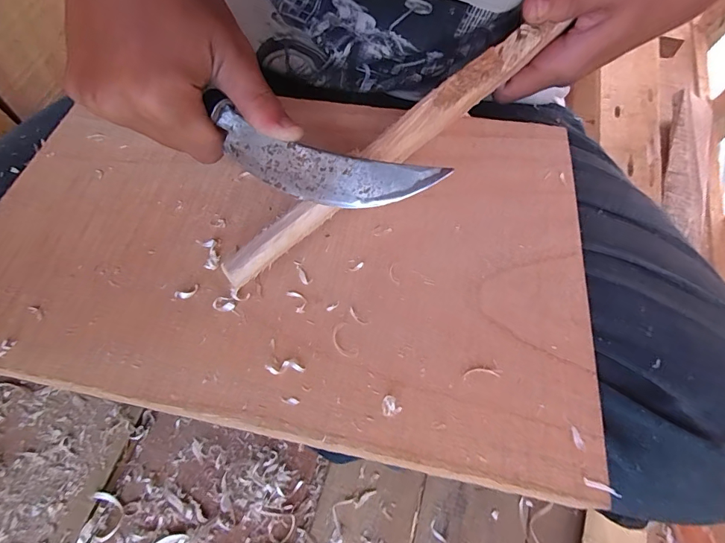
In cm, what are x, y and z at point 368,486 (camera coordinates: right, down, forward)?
(0.3, 19.0, 39.2)

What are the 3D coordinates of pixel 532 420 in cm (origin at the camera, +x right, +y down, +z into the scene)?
(7.1, 6.2, 18.8)

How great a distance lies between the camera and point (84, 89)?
182mm

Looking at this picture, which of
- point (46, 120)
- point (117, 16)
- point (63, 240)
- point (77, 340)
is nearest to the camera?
point (117, 16)

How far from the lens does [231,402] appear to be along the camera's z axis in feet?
0.612

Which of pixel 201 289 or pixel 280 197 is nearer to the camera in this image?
pixel 201 289

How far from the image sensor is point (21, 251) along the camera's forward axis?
0.219 m

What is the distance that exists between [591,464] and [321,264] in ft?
0.471

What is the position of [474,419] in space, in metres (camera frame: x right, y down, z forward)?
(0.046, 0.062, 0.186)

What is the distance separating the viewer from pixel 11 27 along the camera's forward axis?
0.309 m

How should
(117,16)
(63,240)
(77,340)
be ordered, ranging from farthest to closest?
(63,240)
(77,340)
(117,16)

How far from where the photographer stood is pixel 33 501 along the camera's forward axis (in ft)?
1.185

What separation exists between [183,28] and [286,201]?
99 millimetres

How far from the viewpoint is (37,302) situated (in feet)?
0.675

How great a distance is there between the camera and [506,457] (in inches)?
7.12

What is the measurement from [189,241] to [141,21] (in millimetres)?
107

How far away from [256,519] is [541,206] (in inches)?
13.54

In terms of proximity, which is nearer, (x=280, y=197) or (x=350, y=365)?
(x=350, y=365)

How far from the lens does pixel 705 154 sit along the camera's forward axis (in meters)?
0.548

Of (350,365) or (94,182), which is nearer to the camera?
(350,365)

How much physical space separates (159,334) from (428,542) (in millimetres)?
312

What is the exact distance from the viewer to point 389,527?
385mm

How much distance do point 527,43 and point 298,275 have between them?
183 millimetres
